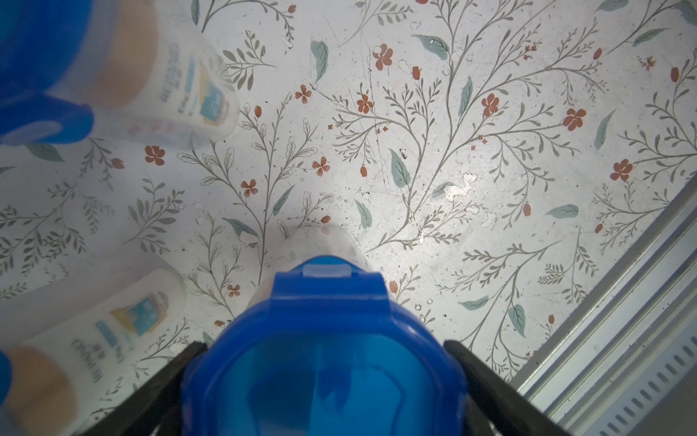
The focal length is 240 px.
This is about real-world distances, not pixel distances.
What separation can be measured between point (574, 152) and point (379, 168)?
0.547 ft

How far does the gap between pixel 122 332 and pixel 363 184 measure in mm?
187

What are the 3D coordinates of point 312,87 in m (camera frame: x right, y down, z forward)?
(-0.015, -0.095, 0.192)

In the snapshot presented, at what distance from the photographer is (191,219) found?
20.7 centimetres

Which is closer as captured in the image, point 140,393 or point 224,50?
point 140,393

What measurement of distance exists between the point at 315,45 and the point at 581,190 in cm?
25.3

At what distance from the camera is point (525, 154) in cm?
20.5

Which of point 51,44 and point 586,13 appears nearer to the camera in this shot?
point 51,44

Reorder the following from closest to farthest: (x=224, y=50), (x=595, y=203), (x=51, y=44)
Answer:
(x=51, y=44)
(x=224, y=50)
(x=595, y=203)

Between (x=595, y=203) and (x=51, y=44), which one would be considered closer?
(x=51, y=44)

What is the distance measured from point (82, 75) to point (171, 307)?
169mm

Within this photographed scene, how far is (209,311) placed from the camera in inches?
8.63

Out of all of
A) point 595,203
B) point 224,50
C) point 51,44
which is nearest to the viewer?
point 51,44

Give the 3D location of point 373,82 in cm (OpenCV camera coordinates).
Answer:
(3.3, -9.9, 19.3)

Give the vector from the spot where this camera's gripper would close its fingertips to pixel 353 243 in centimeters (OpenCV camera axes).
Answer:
(1.8, -2.9, 10.8)

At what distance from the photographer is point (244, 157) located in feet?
0.654

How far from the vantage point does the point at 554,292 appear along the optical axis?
225 mm

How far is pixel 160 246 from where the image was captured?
210mm

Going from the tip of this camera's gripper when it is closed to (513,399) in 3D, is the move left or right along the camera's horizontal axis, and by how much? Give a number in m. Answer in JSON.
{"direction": "right", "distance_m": 0.047}

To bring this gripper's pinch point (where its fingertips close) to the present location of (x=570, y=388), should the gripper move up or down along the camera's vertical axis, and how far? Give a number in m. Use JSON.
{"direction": "down", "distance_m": 0.109}

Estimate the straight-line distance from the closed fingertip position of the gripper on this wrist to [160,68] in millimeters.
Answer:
125

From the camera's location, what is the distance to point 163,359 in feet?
0.739

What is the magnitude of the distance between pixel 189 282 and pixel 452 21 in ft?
0.964

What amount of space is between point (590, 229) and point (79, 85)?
34.2 centimetres

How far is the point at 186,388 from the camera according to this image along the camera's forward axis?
65 mm

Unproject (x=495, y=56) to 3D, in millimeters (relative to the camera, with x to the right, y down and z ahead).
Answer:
(130, -118, 192)

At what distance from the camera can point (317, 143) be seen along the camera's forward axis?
0.652ft
